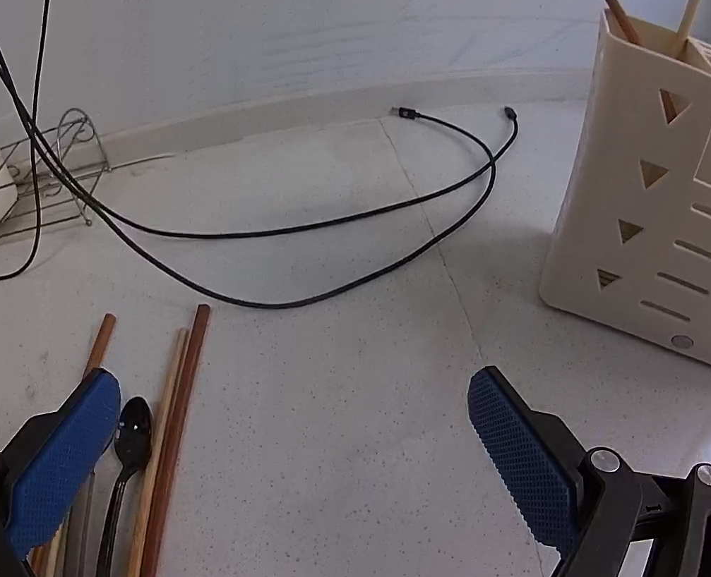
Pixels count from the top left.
distance camera to pixel (157, 537): 0.177 m.
depth at the cream plastic utensil holder seen at (649, 202): 0.175 m.
lens-to-pixel (140, 228) distance: 0.333 m.
depth to pixel (413, 168): 0.364 m.
3D dist pixel (137, 544) to the cream plastic utensil holder seen at (649, 202): 0.305 m.
distance between pixel (140, 228) and pixel (319, 475): 0.254 m.
spatial distance pixel (413, 168) to pixel (455, 96): 0.131 m.
